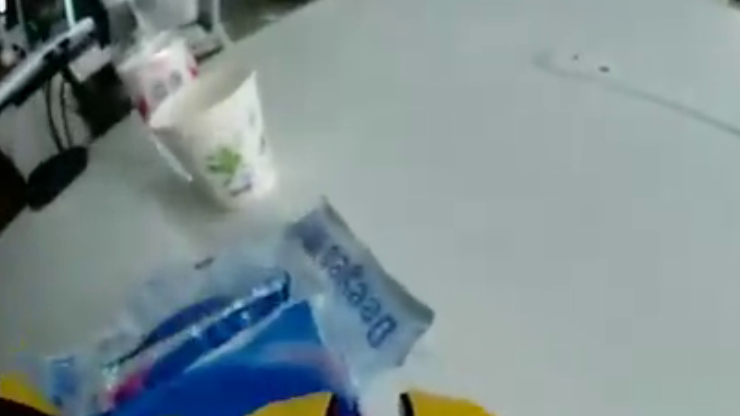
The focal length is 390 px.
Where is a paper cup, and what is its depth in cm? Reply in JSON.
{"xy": [208, 124], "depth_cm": 20.8}
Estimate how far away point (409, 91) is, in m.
0.33
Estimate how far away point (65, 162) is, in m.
0.38
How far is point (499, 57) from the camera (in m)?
0.34
